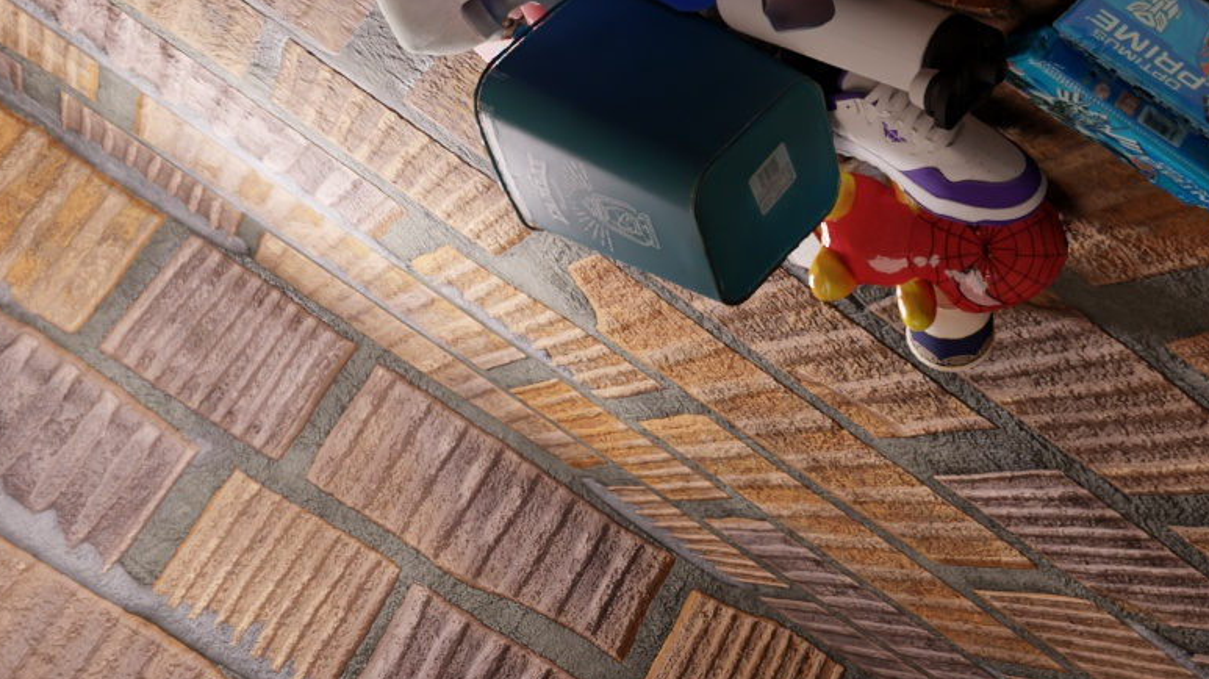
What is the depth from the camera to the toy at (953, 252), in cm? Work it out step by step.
Edge pixels: (816, 234), (1059, 273)
True size parallel to the image plane ≈ 20.9 cm
Apparent size = √((1059 − 816)² + (273 − 234)²) = 246 px
Focal length ≈ 1440 px
Depth = focal length × true size ÷ apparent size = 1440 × 20.9 ÷ 246 = 122.3 cm
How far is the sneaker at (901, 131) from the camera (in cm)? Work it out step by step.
Edge pixels: (793, 61), (1044, 201)
True size parallel to the image plane ≈ 22.5 cm
Apparent size = √((1044 − 793)² + (201 − 61)²) = 287 px
Depth = focal length × true size ÷ apparent size = 1440 × 22.5 ÷ 287 = 112.9 cm
